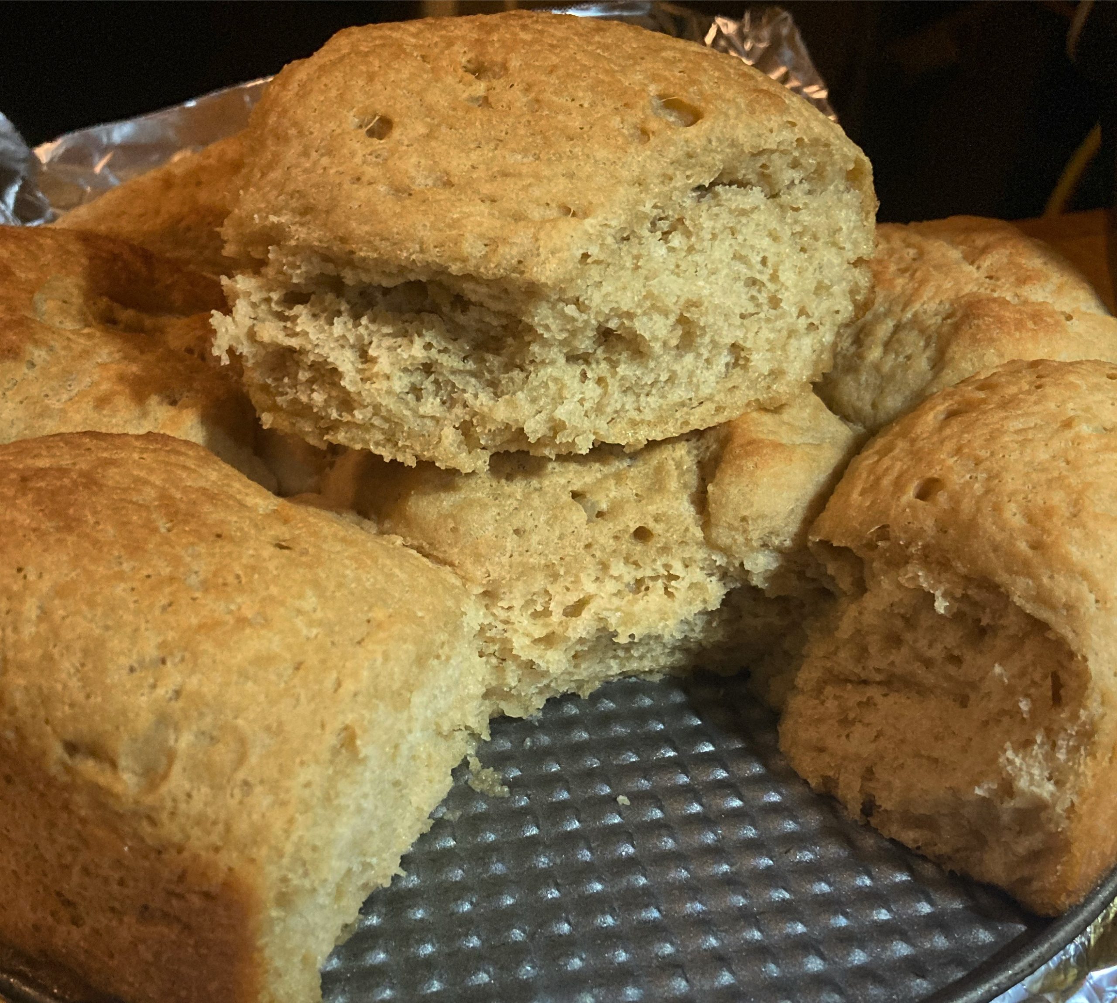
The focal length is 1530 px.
Query: Estimate how far from the lens the bread roll at (x=535, y=239) is.
A: 19.9 centimetres
B: 11.0 centimetres
Result: A: 19.9 centimetres
Query: From the image, estimate how long the bread roll at (x=535, y=239) really is.
A: 13.8 centimetres
B: 9.0 centimetres
Result: B: 9.0 centimetres
